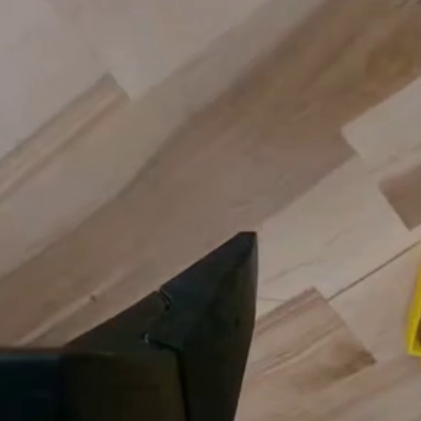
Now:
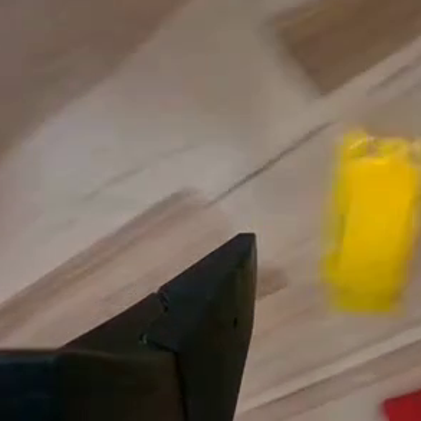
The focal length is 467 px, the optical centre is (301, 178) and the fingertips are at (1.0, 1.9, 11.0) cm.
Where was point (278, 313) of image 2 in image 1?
[365, 385]
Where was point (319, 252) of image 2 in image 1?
[402, 337]
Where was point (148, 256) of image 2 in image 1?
[274, 339]
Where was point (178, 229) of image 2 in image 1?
[300, 318]
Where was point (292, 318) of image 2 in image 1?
[378, 389]
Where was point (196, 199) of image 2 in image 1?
[318, 295]
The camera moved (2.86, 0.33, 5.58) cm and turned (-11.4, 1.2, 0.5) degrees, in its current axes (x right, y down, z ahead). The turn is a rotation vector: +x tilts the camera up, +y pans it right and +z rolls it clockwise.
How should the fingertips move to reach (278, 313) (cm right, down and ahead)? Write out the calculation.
Same point in image 1: (365, 385)
Lens distortion: small
With the camera's turn undone = (365, 385) rotated by (11.4, -1.2, -0.5) degrees = (353, 281)
Parallax in x = 353 - 278 = 75 px
Pixels from centre = 353 - 301 = 52 px
Depth = (focal length * move right - pixels from centre * move ahead) / parallax = (467 * 2.86 - 52 * 5.58) / 75 = (1335.62 - 290.16) / 75 = 1045.46 / 75 = 13.9 cm
Right of the camera = (x - centre x) * depth / focal length = (278 - 301) * 13.9 / 467 = -0.7 cm
Down from the camera = (y - centre y) * depth / focal length = (313 - 178) * 13.9 / 467 = 4.0 cm
Offset = (right, down, depth) - fingertips = (-0.7, 4.0, 13.9) - (1.0, 1.9, 11.0) = (-1.7, 2.1, 2.9) cm
If I closed now, would that point be between the fingertips? no
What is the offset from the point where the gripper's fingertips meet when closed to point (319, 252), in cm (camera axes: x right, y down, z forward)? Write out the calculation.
Same point in image 1: (402, 337)
Lens distortion: small
With the camera's turn undone = (402, 337) rotated by (11.4, -1.2, -0.5) degrees = (388, 237)
Parallax in x = 388 - 319 = 69 px
Pixels from centre = 388 - 301 = 87 px
Depth = (focal length * move right - pixels from centre * move ahead) / parallax = (467 * 2.86 - 87 * 5.58) / 69 = (1335.62 - 485.46) / 69 = 850.16 / 69 = 12.3 cm
Right of the camera = (x - centre x) * depth / focal length = (319 - 301) * 12.3 / 467 = 0.5 cm
Down from the camera = (y - centre y) * depth / focal length = (252 - 178) * 12.3 / 467 = 1.9 cm
Offset = (right, down, depth) - fingertips = (0.5, 1.9, 12.3) - (1.0, 1.9, 11.0) = (-0.5, 0.0, 1.3) cm
If I closed now, would that point be between the fingertips? maybe
